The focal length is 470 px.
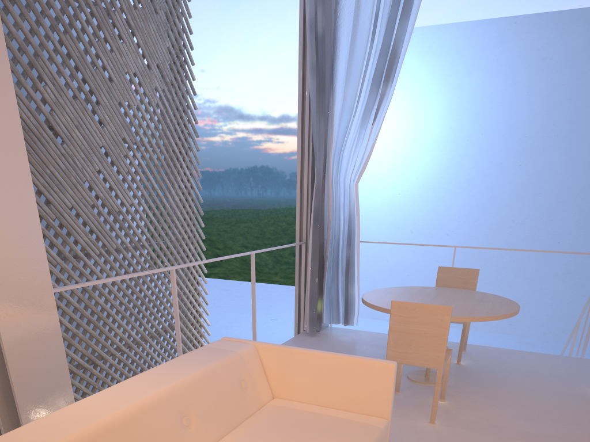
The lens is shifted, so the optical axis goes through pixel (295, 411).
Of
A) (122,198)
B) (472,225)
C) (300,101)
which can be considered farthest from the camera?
(472,225)

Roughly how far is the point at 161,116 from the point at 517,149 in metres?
5.62

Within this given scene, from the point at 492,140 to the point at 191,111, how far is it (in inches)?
200

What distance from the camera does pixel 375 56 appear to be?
2134 mm

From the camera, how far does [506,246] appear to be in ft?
25.0

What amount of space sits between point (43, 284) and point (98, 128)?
286cm

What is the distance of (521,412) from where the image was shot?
1740mm

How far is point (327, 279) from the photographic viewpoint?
259 centimetres

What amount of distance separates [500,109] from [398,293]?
6867 mm

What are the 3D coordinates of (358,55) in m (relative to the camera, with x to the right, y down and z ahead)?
(0.29, -1.61, 2.14)

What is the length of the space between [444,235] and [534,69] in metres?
2.42

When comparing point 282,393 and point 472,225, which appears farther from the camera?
point 472,225

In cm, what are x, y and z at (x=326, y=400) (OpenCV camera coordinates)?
(8, -3, 125)

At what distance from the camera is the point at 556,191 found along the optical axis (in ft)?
23.3

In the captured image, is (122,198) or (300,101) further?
(122,198)

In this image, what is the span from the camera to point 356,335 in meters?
2.67

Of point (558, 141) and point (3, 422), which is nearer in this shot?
point (3, 422)

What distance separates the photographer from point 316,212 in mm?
2368

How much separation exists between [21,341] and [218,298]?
9819 mm

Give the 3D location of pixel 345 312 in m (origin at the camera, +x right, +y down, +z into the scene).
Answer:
(0.28, -0.54, 2.59)

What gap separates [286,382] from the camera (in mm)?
1285

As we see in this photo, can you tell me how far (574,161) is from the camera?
271 inches

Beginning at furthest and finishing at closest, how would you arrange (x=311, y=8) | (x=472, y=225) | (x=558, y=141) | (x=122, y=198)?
(x=472, y=225)
(x=558, y=141)
(x=122, y=198)
(x=311, y=8)
